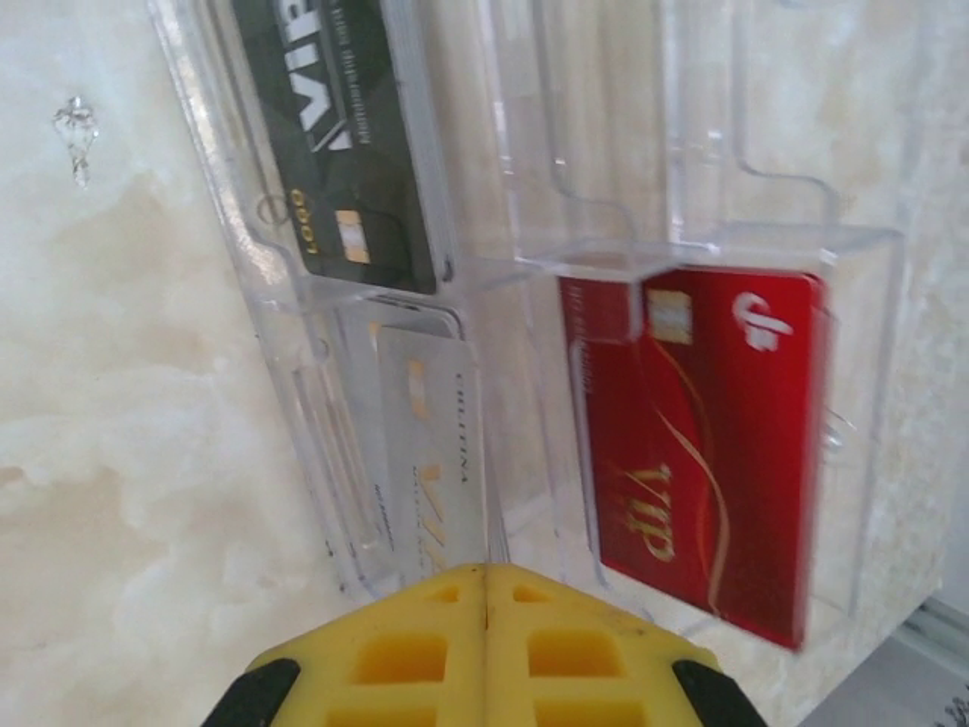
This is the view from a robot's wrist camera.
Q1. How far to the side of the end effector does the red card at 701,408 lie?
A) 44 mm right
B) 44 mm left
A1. A

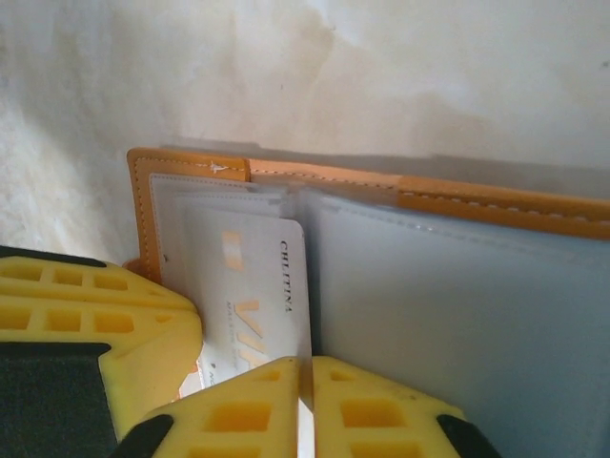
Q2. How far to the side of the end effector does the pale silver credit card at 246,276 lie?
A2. 16 mm left

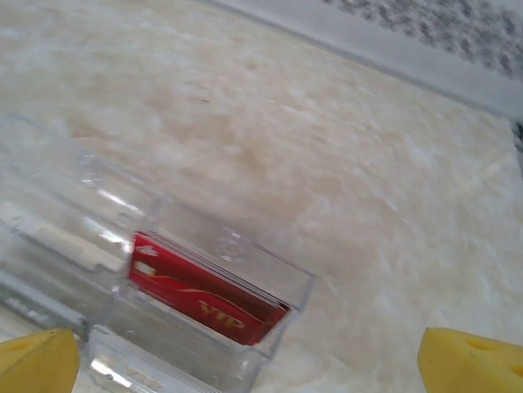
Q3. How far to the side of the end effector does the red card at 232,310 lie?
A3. 9 mm left

